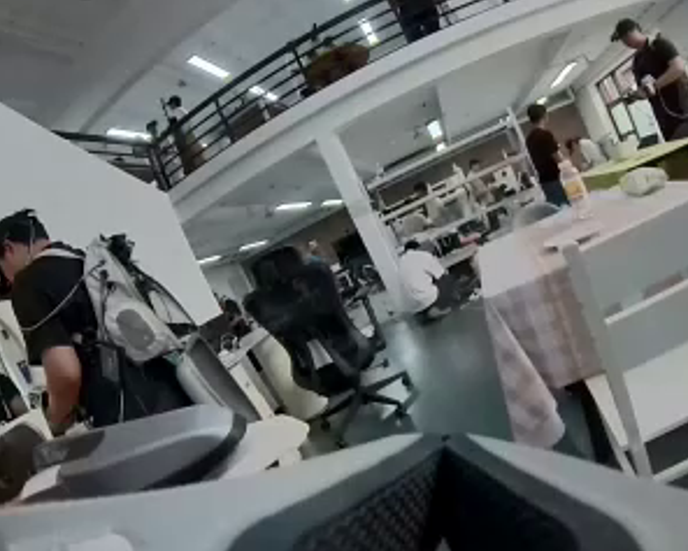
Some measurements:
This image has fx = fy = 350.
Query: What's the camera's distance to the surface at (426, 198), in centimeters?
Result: 374.5 centimeters.
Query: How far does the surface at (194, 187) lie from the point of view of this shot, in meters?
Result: 4.444 meters.
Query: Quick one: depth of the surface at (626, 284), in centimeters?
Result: 37.7 centimeters.
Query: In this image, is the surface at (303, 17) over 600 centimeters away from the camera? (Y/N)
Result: N.
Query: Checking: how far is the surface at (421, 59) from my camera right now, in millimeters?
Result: 3359 millimeters.
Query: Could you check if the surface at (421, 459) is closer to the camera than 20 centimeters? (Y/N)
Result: Y.
